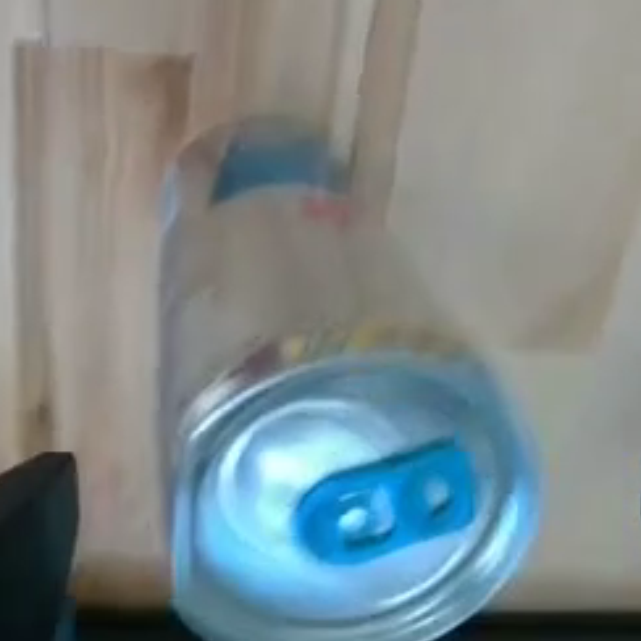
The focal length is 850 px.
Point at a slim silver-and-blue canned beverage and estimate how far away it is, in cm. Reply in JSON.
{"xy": [348, 450], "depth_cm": 11.2}
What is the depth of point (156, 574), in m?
0.28
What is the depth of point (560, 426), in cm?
27.8
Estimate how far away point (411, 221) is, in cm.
24.1
